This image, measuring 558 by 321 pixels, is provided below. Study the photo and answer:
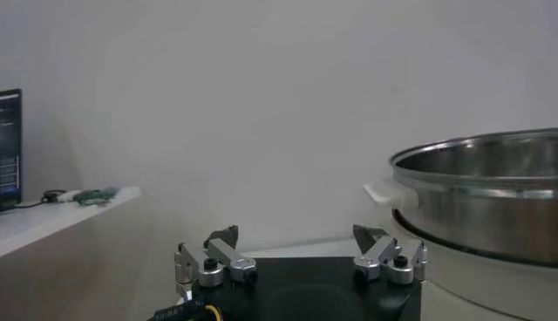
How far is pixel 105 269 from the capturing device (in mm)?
776

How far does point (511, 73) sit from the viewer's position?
1.967 feet

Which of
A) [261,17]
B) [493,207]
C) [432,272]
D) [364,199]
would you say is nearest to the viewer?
[493,207]

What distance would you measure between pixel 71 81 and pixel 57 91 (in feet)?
0.152

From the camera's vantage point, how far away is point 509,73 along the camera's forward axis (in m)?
0.600

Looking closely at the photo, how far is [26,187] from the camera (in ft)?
2.448

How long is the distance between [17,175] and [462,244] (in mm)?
823

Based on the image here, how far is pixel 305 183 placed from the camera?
680 millimetres

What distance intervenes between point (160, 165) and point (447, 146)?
619mm

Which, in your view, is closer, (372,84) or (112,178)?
(372,84)

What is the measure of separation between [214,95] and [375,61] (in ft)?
1.208

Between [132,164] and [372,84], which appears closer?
[372,84]

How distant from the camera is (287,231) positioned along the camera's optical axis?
708 mm

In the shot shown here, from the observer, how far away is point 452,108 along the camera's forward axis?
0.621 m

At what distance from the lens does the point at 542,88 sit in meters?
0.599

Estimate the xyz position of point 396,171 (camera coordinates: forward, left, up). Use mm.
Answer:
(343, -137, -10)

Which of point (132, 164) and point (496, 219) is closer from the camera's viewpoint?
point (496, 219)

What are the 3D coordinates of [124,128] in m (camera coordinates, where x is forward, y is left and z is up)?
(0.699, 0.386, 0.085)

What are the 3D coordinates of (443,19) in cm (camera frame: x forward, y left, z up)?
(59.3, -33.8, 30.0)

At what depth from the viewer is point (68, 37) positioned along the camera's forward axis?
2.204ft

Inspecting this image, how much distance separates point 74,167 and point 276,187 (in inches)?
20.66

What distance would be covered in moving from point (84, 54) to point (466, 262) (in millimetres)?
842

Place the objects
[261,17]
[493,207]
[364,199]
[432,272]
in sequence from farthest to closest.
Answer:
[364,199], [261,17], [432,272], [493,207]
